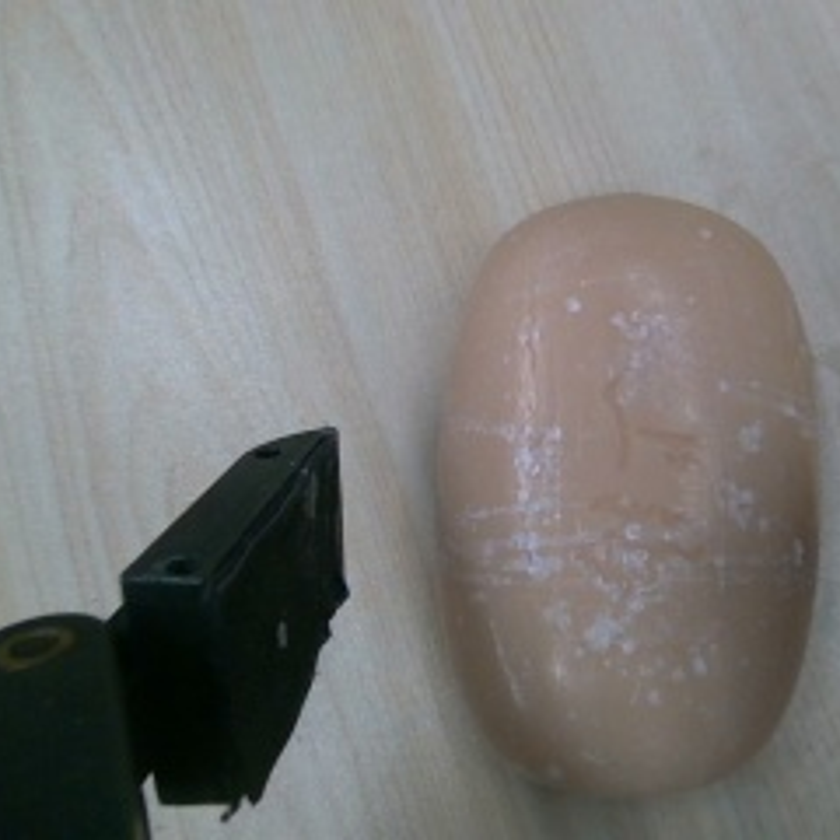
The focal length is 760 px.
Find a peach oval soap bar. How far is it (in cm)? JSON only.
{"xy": [631, 523], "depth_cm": 10.7}
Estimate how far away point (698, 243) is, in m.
0.117
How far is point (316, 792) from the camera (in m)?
0.130
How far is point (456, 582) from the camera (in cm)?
11.3
